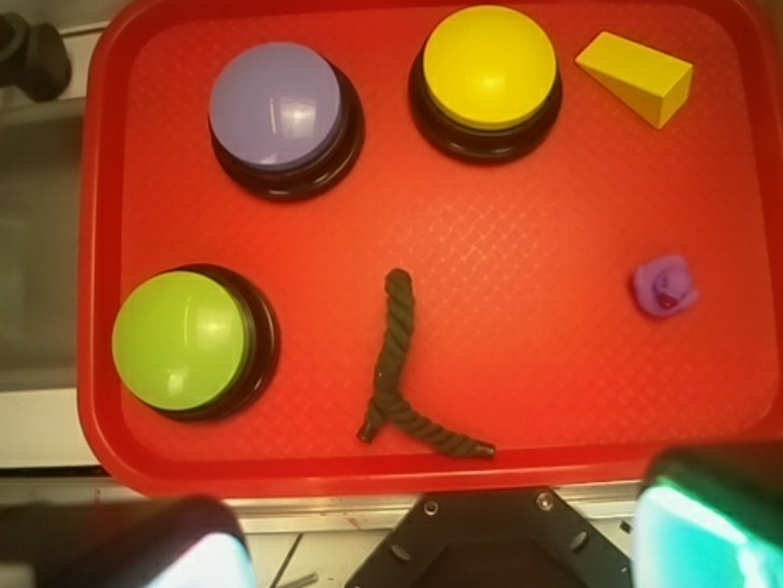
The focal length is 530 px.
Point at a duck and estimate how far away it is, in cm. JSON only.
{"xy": [666, 287], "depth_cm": 31.1}
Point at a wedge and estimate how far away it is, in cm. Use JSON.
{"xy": [638, 76], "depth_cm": 32.0}
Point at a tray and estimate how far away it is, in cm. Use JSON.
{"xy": [526, 446], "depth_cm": 31.3}
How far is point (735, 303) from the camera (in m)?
0.325
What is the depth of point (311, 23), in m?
0.338
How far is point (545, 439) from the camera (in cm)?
31.3
